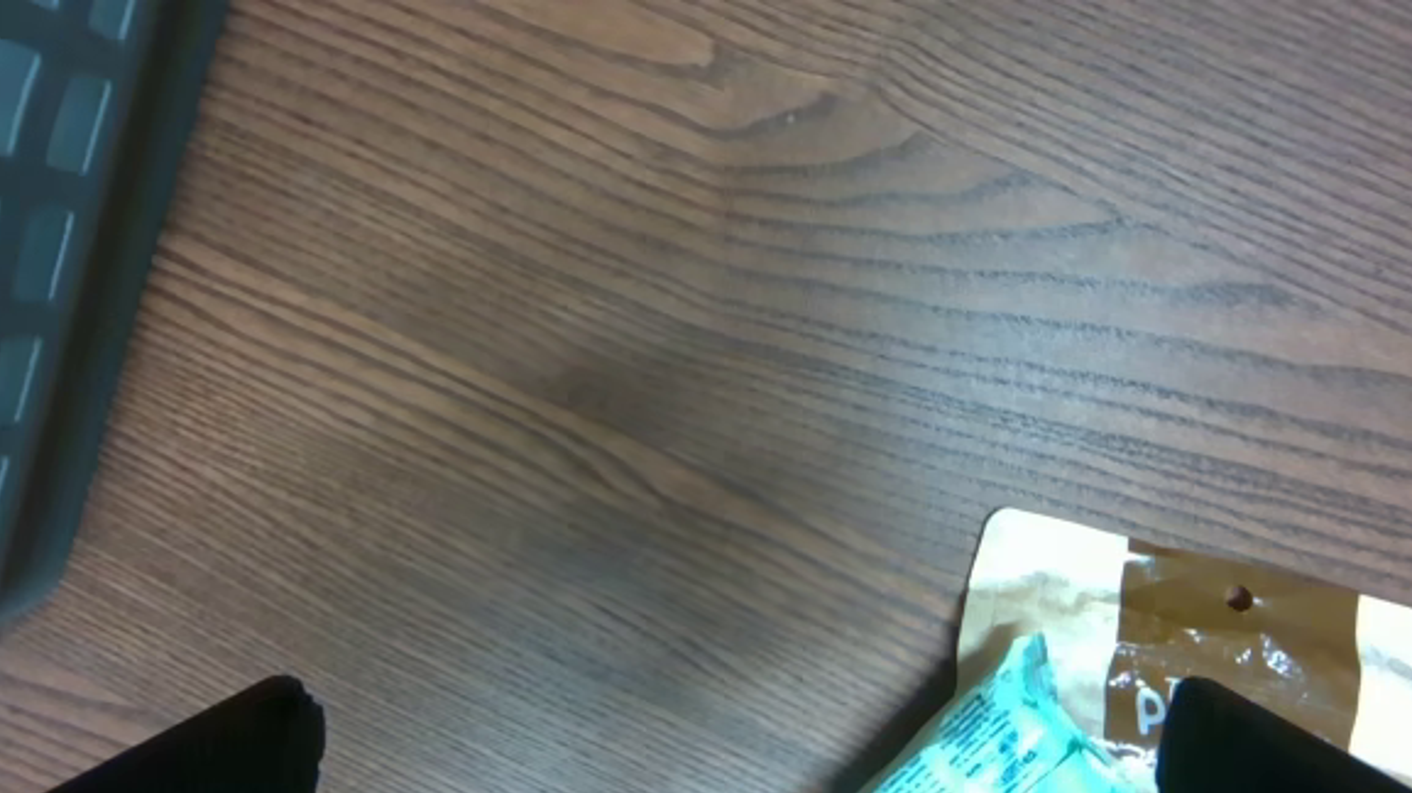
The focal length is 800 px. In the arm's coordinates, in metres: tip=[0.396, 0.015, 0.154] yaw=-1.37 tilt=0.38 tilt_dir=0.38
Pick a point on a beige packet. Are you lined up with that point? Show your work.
Beige packet: at (1369, 669)
Spot straight below the gripper: (758, 507)
Error right in the image ≈ 0.185 m
Error up in the image ≈ -0.044 m
Image right, in the arm's axes = (cos(yaw), sin(yaw)) = (cos(-1.37), sin(-1.37)) = (0.199, -0.980)
Image up, in the arm's axes = (-sin(yaw), cos(yaw)) = (0.980, 0.199)
Move = error right × image right + error up × image up = 0.185 × (0.199, -0.980) + (-0.044) × (0.980, 0.199) = (-0.006, -0.190) m
Goal = tip + move = (0.396, 0.015) + (-0.006, -0.190) = (0.390, -0.175) m
Length of the move = √((-0.006)² + (-0.190)²) = 0.190 m
Lined up (within 0.02 m)? 0.190 ≥ 0.02, so no
